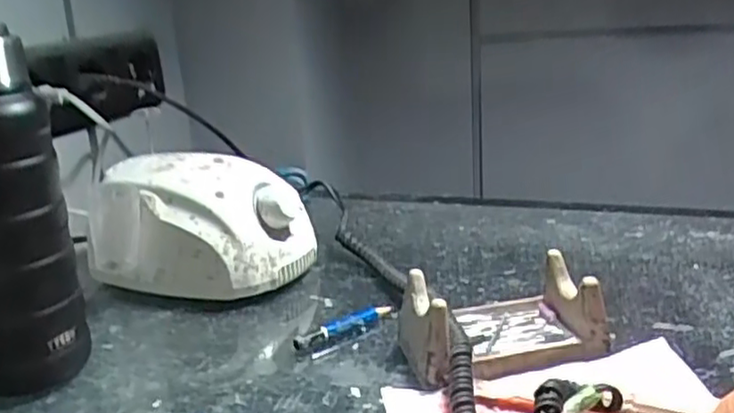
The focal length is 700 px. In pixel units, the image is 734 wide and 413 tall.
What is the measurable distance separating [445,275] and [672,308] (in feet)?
0.472

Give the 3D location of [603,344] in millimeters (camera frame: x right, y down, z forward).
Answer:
(120, 70, 353)

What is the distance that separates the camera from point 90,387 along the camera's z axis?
1.198ft

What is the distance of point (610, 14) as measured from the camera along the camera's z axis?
2.355ft

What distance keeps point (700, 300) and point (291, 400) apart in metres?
0.254

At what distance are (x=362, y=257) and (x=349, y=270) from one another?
0.013 m

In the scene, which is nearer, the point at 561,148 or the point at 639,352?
the point at 639,352

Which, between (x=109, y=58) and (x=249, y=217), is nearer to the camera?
(x=249, y=217)

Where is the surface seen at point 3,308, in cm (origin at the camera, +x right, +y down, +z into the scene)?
(-18.0, 5.1, 34.5)

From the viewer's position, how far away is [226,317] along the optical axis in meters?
0.434

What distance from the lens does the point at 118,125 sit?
68.6 centimetres

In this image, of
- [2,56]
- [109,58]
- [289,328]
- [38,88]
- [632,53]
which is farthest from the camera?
[632,53]

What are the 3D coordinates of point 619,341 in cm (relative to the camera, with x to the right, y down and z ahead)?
(13.8, 7.4, 37.9)

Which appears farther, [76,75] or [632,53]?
[632,53]

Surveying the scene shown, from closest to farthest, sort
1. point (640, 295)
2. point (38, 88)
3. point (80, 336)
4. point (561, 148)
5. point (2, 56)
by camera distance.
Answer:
point (2, 56) < point (80, 336) < point (640, 295) < point (38, 88) < point (561, 148)

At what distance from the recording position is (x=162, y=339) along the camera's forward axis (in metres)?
0.411

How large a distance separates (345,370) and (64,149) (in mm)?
396

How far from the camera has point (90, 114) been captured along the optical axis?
585 mm

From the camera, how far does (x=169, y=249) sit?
447 millimetres

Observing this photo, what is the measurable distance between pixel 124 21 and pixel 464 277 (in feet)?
1.695

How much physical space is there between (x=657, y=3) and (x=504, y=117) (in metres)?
0.268

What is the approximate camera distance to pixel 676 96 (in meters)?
0.952

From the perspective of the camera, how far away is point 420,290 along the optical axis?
0.368m
